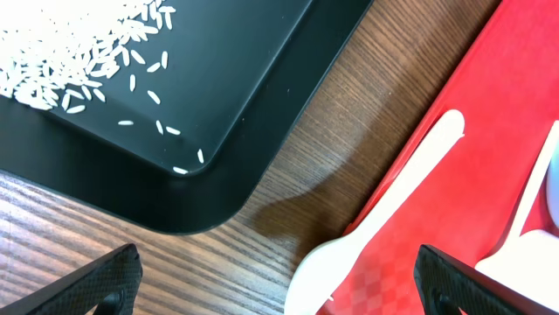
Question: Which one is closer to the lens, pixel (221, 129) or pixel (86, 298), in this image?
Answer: Pixel (86, 298) sits closer.

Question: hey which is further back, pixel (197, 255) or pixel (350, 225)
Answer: Looks like pixel (350, 225).

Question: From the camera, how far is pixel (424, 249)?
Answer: The depth is 9.1 centimeters.

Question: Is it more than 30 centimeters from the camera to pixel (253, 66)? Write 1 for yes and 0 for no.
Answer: 0

